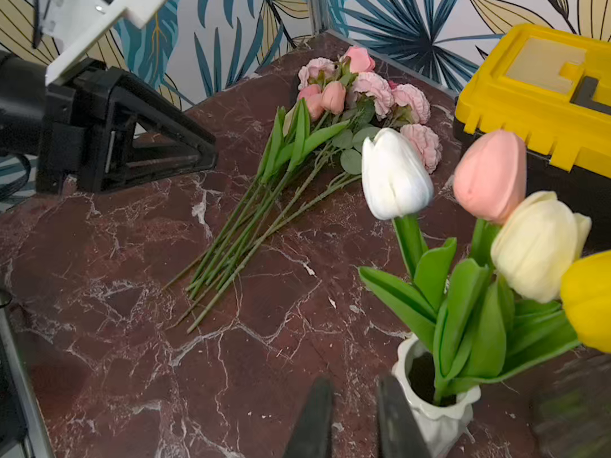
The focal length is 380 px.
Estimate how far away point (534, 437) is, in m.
0.366
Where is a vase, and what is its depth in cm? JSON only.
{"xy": [442, 421], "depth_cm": 23.3}
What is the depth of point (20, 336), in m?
0.463
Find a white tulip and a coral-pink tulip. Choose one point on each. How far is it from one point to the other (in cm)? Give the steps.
White tulip: at (397, 184), depth ~ 18.4 cm
Coral-pink tulip: at (491, 172), depth ~ 18.0 cm
Gap in the image plane ~ 4.5 cm
Depth gap = 18.4 - 18.0 = 0.4 cm
Distance = sqrt(gap in the image plane**2 + depth gap**2) = sqrt(4.5**2 + 0.4**2) = 4.5 cm
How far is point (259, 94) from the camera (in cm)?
74.5
